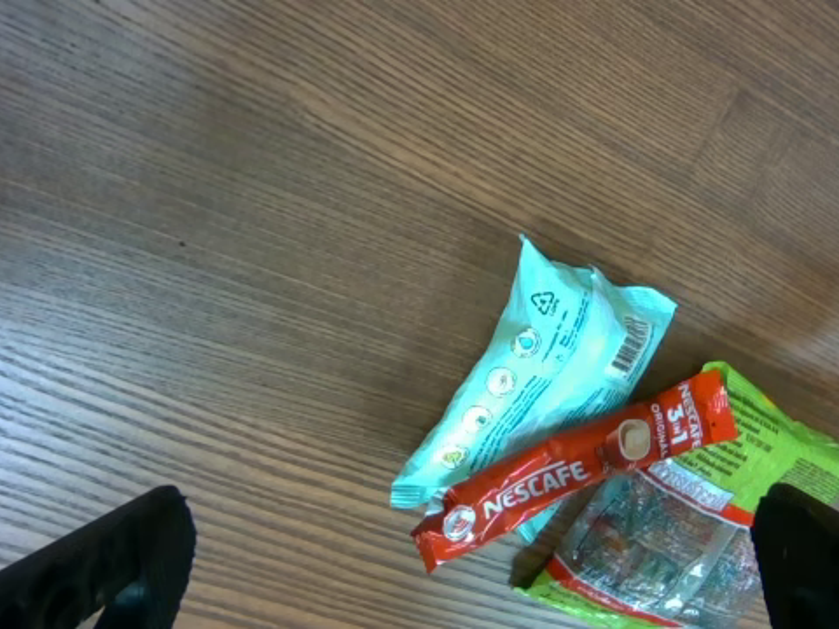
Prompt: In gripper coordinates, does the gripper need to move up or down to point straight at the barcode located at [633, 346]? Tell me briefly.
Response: You'd move down.

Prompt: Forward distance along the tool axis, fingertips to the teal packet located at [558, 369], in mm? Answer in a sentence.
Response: Along where the gripper points, the separation between its tips and the teal packet located at [558, 369] is 126 millimetres.

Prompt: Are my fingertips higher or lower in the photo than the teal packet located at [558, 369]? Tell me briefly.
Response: The fingertips are lower in the photo.

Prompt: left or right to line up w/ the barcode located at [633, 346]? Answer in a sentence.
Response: To center on the barcode located at [633, 346], the arm must translate right.

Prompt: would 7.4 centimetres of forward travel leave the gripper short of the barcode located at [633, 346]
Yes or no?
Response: Yes.

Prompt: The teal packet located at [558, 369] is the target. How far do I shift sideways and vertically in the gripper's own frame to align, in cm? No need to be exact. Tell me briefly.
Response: Go 3 centimetres right and 5 centimetres down.

